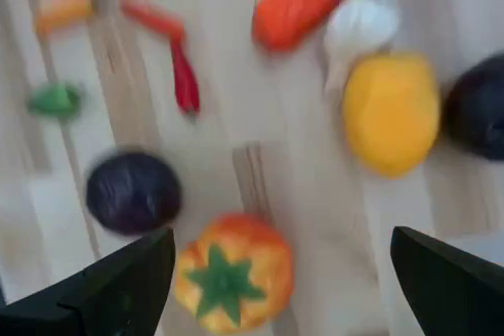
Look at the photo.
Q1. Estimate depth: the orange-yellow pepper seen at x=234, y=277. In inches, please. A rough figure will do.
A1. The camera is 8 inches from the orange-yellow pepper seen at x=234, y=277.

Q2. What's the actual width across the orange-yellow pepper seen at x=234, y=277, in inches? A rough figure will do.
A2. My estimate is 3 inches.

